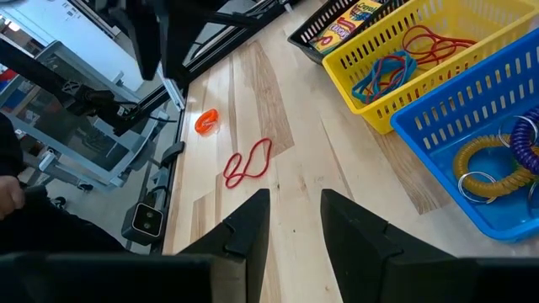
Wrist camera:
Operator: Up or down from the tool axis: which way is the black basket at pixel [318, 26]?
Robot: Up
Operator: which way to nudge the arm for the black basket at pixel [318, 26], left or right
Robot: Right
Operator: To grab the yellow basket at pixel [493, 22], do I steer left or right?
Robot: Right
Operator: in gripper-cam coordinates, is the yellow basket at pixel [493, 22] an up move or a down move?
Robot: Up
